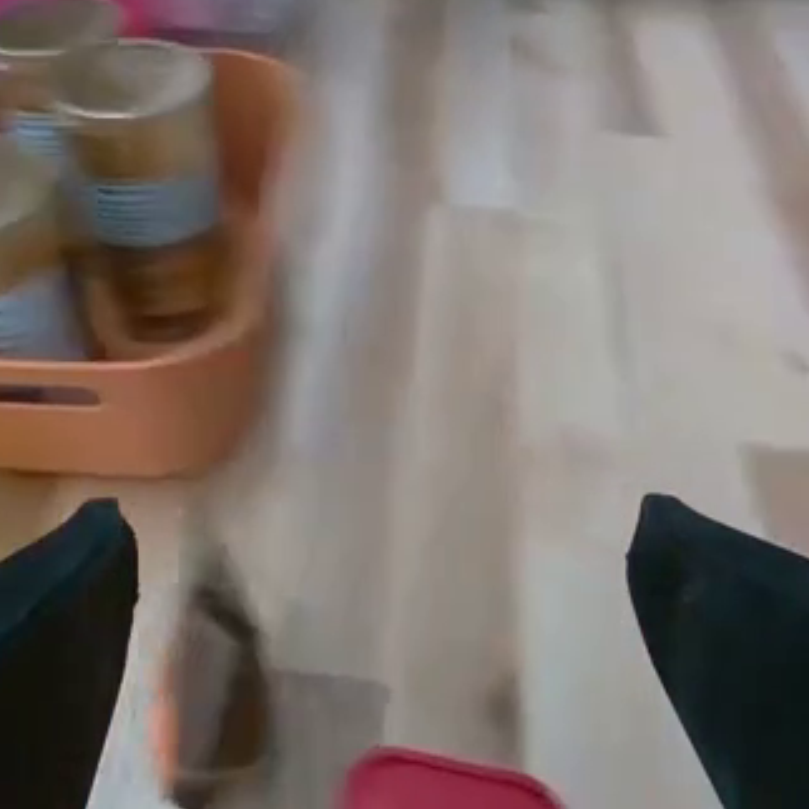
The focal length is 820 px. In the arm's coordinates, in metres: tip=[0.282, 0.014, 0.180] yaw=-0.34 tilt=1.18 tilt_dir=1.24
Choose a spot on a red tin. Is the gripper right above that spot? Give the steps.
Red tin: pixel (450, 802)
Where the gripper would land: (366, 800)
Offset right in the image ≈ 0.017 m
Offset up in the image ≈ -0.001 m
Image right, in the arm's axes = (cos(yaw), sin(yaw)) = (cos(-0.34), sin(-0.34)) = (0.943, -0.333)
Image up, in the arm's axes = (-sin(yaw), cos(yaw)) = (0.333, 0.943)
Move = offset right × image right + offset up × image up = 0.017 × (0.943, -0.333) + (-0.001) × (0.333, 0.943) = (0.016, -0.007) m
Goal = tip + move = (0.282, 0.014) + (0.016, -0.007) = (0.298, 0.007) m
Distance to move = √(0.016² + (-0.007)²) = 0.017 m
Lined up (within 0.02 m)? 0.017 < 0.02, so yes
